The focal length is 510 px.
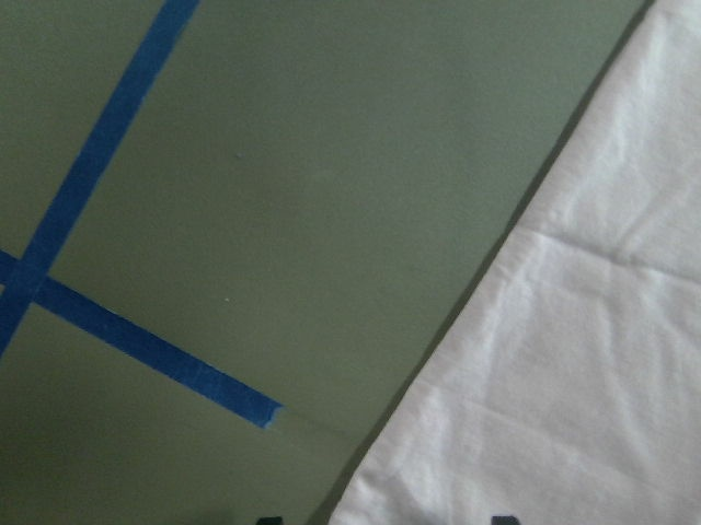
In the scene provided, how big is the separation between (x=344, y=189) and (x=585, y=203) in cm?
7.9

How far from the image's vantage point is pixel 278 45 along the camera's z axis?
166 millimetres

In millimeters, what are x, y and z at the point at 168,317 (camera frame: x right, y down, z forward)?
(-60, 17, 167)

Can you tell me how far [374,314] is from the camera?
167mm

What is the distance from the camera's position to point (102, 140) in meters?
0.166

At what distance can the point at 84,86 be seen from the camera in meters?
0.166

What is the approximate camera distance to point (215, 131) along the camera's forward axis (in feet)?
0.546

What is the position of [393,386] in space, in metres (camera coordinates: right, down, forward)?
(0.014, 0.040, 0.168)

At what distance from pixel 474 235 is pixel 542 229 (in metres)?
0.022

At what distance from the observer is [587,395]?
0.551 feet

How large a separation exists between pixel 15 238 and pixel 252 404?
0.095 metres

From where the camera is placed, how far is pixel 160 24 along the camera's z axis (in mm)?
166

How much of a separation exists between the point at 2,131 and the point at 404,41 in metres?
0.135

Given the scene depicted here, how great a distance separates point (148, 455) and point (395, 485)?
82mm

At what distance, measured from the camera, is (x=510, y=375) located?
168 mm

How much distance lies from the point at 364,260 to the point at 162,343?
2.81 inches

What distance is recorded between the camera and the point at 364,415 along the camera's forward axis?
168 millimetres

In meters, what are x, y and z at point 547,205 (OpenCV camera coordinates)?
(0.064, -0.020, 0.167)
